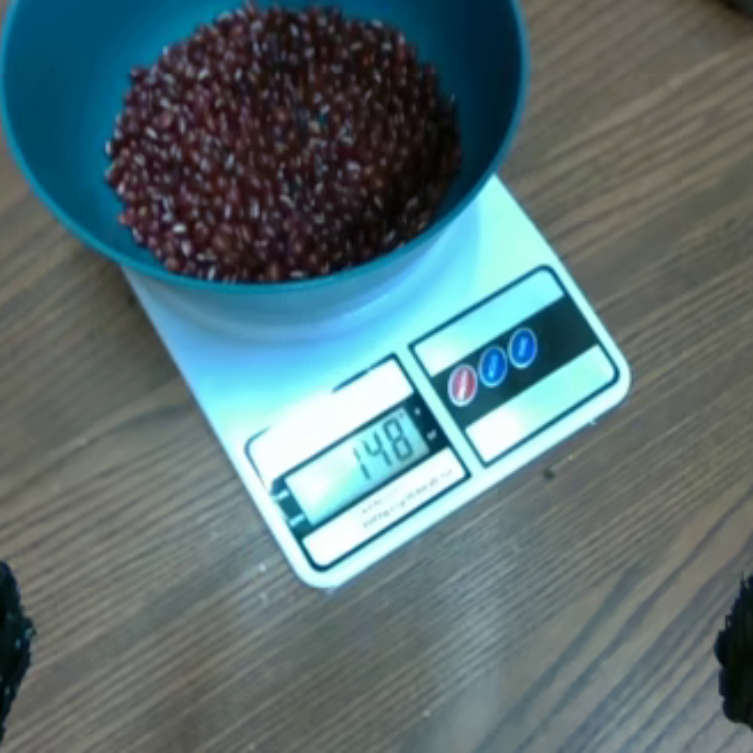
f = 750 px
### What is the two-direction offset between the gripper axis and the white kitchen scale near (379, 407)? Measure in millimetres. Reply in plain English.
The sideways and vertical offset from the gripper's axis to the white kitchen scale near (379, 407) is 4 millimetres left and 76 millimetres down.

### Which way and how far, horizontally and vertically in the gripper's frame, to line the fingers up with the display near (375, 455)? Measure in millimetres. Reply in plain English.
To center the display near (375, 455) on the tool axis, the gripper moves 6 millimetres left and 91 millimetres down.

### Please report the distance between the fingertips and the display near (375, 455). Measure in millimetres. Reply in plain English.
The gap between the jaw tips and the display near (375, 455) is about 187 millimetres.

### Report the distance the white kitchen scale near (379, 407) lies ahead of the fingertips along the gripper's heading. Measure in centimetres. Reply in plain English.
The approach-axis offset between the TCP and the white kitchen scale near (379, 407) is 17.5 centimetres.

